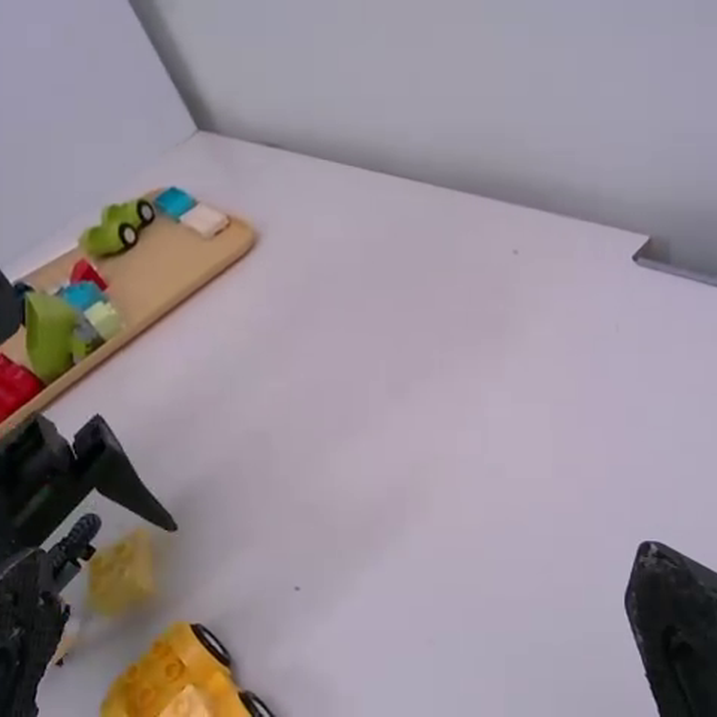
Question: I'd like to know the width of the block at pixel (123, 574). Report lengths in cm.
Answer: about 4.0 centimetres

